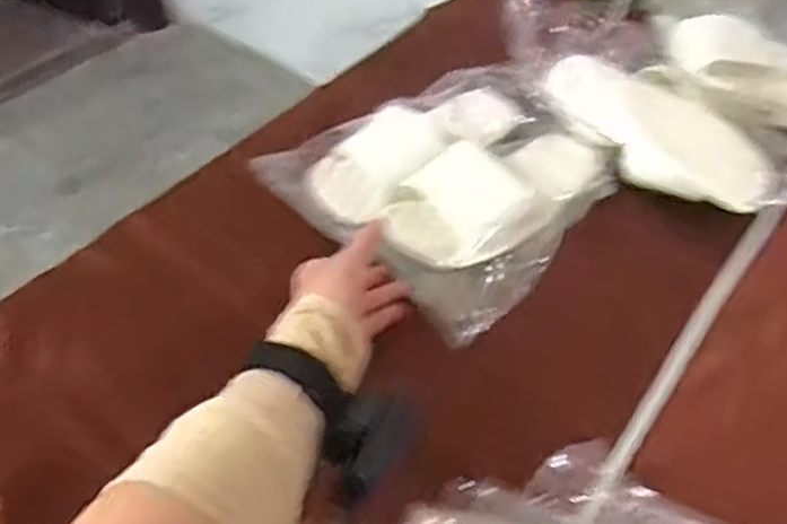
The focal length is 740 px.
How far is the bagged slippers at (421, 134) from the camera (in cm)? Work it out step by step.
Opposite edges: (261, 156), (475, 339)
Real span: about 25.8 cm
Span in the image = sqrt((475 - 261)^2 + (339 - 156)^2) = 282 px
Depth = focal length * real span / span in the image = 740 * 25.8 / 282 = 67.7 cm
